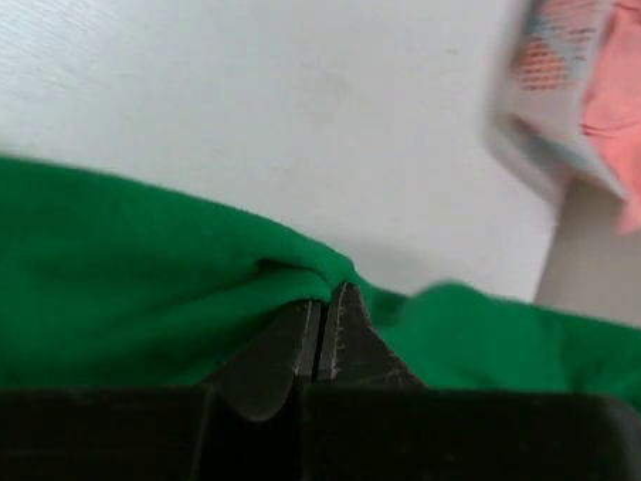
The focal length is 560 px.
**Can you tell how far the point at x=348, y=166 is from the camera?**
Its depth is about 49.4 centimetres.

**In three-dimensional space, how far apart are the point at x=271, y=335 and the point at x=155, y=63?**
Around 29.5 centimetres.

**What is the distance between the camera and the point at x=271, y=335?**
Maybe 10.3 centimetres.

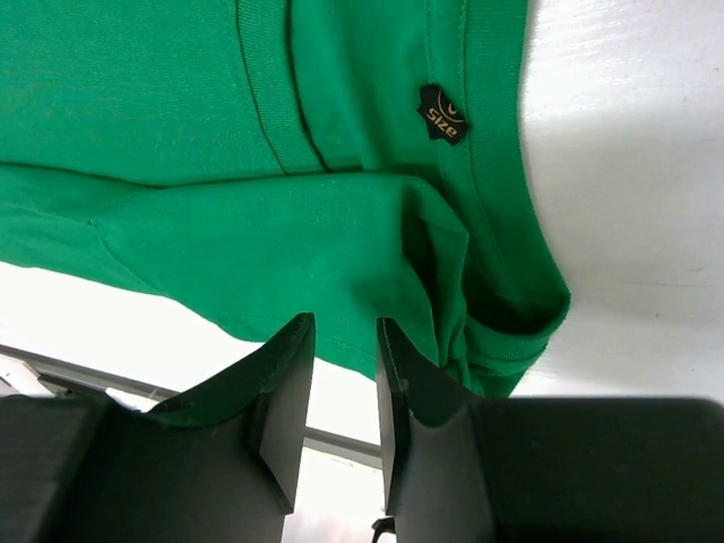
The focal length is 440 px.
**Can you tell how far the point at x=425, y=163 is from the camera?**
Its depth is about 15.5 centimetres.

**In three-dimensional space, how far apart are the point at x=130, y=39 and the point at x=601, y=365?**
Around 23.0 centimetres.

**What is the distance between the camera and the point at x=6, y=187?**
Maybe 27.0 centimetres.

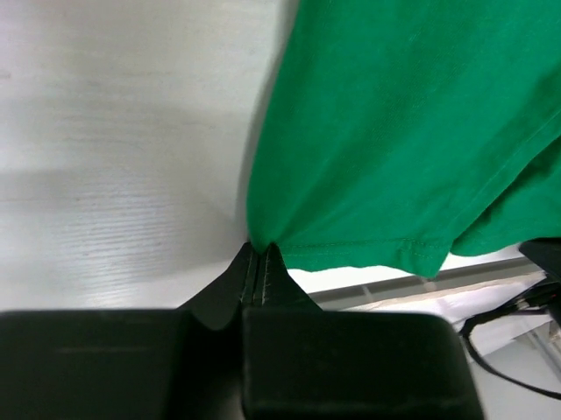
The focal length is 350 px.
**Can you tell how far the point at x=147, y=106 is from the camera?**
Its depth is about 8.5 centimetres.

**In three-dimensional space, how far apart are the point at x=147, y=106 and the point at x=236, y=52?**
Around 2.5 centimetres.

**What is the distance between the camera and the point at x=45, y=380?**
Maybe 3.1 centimetres.

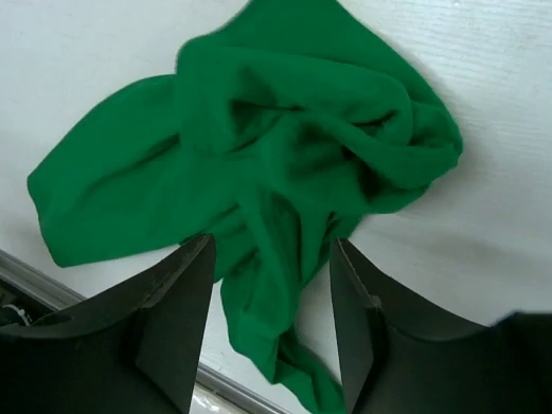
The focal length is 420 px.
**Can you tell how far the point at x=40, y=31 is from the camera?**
Its depth is about 41.6 centimetres.

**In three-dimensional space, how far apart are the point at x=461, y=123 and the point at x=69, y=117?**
Around 37.7 centimetres.

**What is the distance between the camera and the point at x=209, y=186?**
Maybe 33.0 centimetres.

